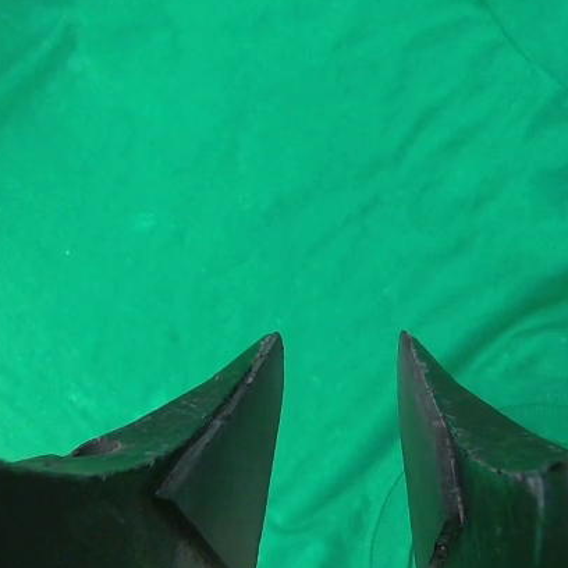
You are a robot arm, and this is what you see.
Right now, the green cloth near 515,156 is 0.145 m from the gripper tips.
